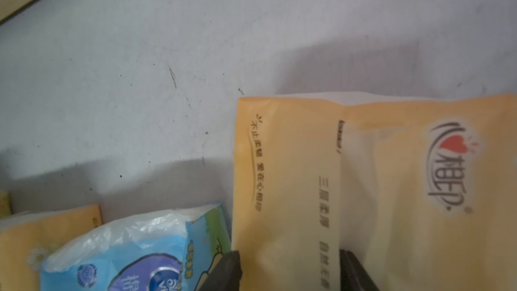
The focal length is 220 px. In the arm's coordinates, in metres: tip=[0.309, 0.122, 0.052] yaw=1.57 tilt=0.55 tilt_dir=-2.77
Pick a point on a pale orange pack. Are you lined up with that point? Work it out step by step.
Pale orange pack: at (425, 214)
Spot straight below the gripper: (291, 264)
Gap right in the image: about 0.050 m
Gap up in the image: about 0.024 m
Image right, in the arm's axes = (cos(yaw), sin(yaw)) = (cos(1.57), sin(1.57)) = (0.001, 1.000)
Image up, in the arm's axes = (-sin(yaw), cos(yaw)) = (-1.000, 0.001)
Move = gap right * image right + gap up * image up = 0.050 * (0.001, 1.000) + 0.024 * (-1.000, 0.001) = (-0.024, 0.050) m
Target = tip + move = (0.309, 0.122) + (-0.024, 0.050) = (0.285, 0.172) m
Length of the move = sqrt((-0.024)^2 + 0.050^2) = 0.055 m
Lined up (within 0.02 m)? 0.055 >= 0.02, so no
